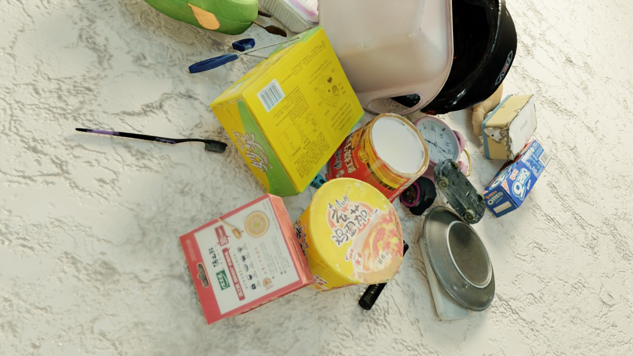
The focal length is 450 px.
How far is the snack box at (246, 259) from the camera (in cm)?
53.8
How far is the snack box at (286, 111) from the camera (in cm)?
64.7
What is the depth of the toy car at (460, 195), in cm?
75.0
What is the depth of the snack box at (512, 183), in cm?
89.7
